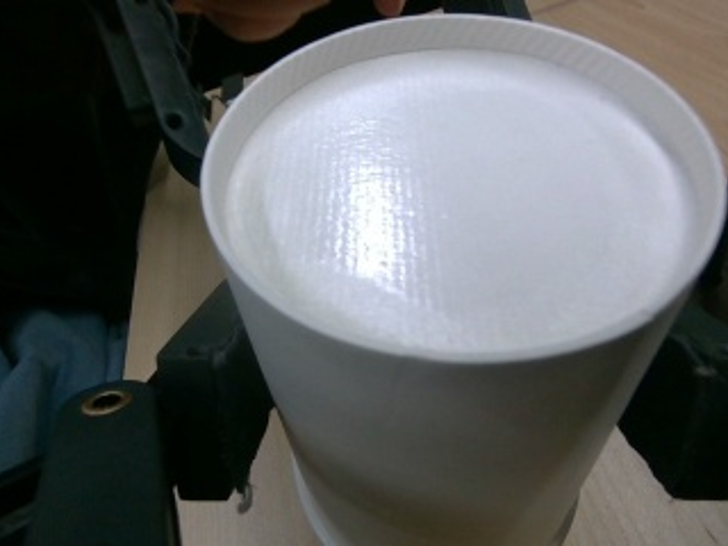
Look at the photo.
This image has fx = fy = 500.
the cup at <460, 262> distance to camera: 0.058m
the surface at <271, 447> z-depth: 0.208m
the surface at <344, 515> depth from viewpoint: 0.082m
